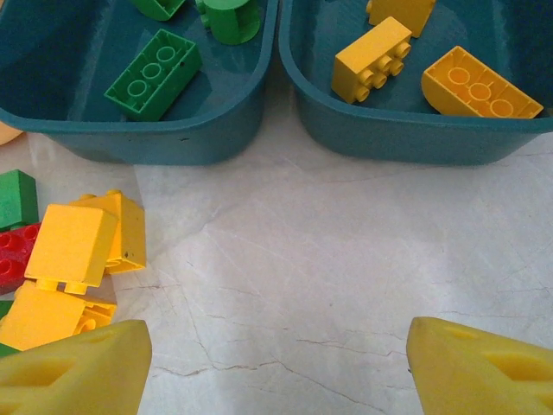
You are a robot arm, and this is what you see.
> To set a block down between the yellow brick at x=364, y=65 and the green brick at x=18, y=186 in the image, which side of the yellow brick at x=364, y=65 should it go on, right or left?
Left
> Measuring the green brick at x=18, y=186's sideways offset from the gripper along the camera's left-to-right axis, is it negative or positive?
Negative
